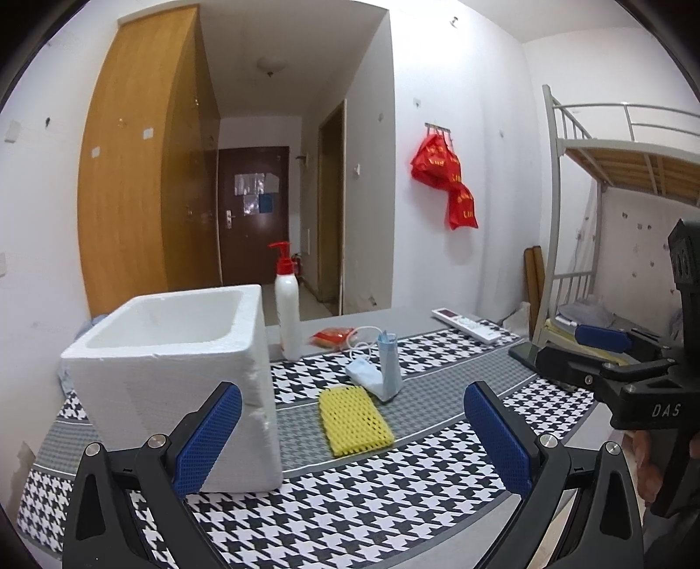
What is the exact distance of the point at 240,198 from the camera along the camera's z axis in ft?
10.993

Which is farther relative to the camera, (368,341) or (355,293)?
(355,293)

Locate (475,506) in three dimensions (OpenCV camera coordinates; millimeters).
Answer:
(117, 192, 182)

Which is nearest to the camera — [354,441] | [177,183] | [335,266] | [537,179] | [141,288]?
[354,441]

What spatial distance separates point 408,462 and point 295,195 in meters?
3.908

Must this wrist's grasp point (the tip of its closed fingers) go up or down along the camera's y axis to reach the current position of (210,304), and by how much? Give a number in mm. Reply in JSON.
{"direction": "up", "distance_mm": 35}

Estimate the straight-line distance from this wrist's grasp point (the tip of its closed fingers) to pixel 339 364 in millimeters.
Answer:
322

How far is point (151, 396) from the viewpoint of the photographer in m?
0.146

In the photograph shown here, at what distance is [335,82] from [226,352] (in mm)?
2841

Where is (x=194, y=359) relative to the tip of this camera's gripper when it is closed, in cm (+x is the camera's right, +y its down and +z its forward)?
(-10.1, 0.0, 1.8)

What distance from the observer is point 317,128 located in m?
2.580

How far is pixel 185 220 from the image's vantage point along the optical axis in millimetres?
1610

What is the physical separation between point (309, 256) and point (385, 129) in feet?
7.258

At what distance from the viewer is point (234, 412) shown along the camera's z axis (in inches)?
3.91

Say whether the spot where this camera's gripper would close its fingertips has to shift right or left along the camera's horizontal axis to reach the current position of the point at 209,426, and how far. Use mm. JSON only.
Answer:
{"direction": "left", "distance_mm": 50}

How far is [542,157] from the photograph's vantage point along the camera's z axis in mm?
1757

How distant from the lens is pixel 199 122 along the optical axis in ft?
5.526

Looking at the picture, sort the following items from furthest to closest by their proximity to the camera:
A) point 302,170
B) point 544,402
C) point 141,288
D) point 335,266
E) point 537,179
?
point 302,170 → point 335,266 → point 537,179 → point 141,288 → point 544,402

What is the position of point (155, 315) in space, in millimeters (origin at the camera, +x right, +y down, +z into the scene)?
(-246, 14, 270)

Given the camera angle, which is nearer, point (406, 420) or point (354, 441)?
point (354, 441)

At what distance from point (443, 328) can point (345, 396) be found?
0.330 meters

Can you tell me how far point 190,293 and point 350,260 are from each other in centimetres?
188.2

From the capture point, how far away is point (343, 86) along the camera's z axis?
182.1cm

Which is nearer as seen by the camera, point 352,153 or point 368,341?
point 368,341

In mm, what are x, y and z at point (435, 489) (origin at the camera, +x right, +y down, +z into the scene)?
(82, 182, 210)

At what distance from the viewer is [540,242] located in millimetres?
2013

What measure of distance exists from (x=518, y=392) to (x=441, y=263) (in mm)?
1392
